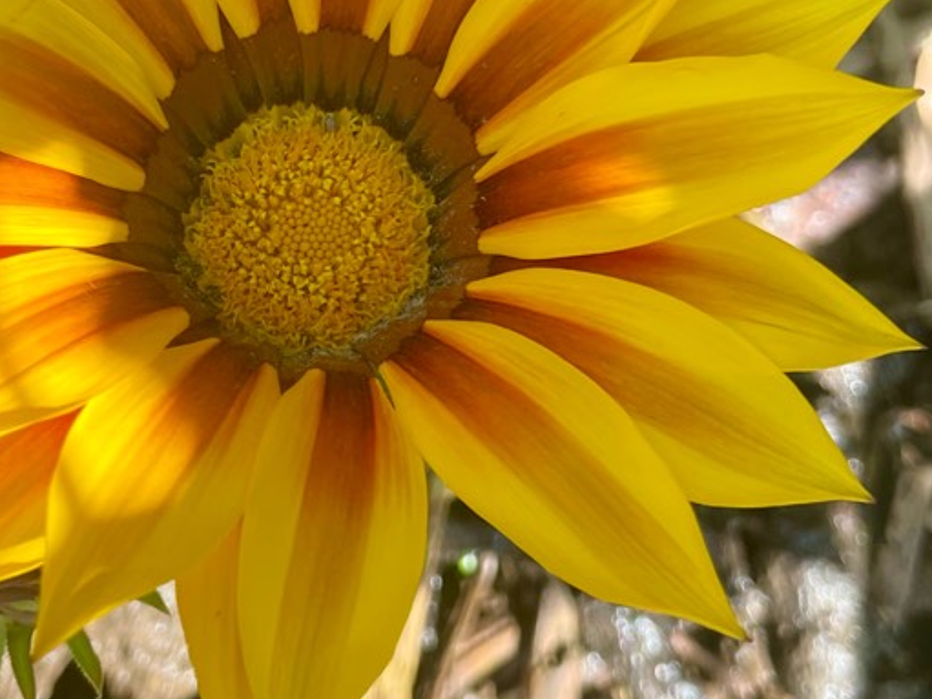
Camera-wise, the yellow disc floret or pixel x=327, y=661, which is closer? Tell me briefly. The nearer one is pixel x=327, y=661.
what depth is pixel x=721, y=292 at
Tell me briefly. Its depth is about 11.0cm.
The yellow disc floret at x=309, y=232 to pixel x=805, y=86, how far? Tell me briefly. It's about 4.1cm.
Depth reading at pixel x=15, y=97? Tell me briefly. It's roughly 10.7cm from the lens.
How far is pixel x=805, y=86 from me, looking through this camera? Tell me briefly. It's 10.0cm away.
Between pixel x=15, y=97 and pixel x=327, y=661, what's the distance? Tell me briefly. I get 3.7cm.
